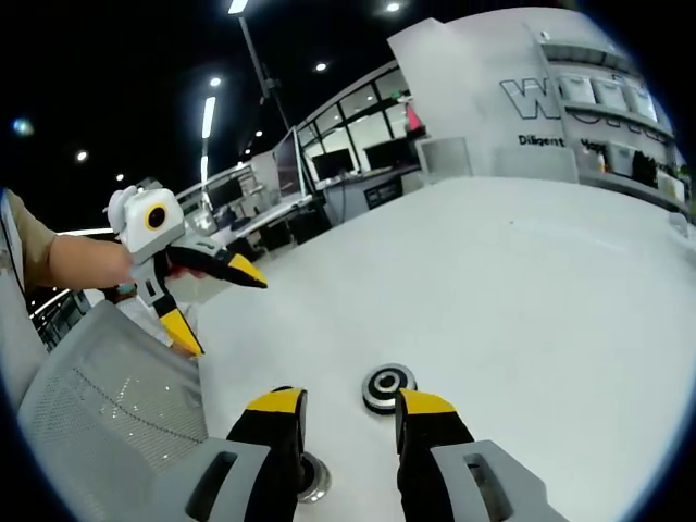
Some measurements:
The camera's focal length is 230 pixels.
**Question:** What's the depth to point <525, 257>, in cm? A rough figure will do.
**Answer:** Somewhere near 27 cm.

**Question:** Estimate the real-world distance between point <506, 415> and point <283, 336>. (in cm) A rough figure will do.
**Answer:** Roughly 26 cm.

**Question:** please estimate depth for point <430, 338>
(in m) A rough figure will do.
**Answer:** Point <430, 338> sits about 0.21 m away.

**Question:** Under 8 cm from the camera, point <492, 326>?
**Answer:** No

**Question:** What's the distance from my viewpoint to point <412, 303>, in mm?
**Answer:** I'd say 268 mm.

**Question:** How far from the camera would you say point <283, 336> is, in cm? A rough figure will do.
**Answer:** I'd say 28 cm.

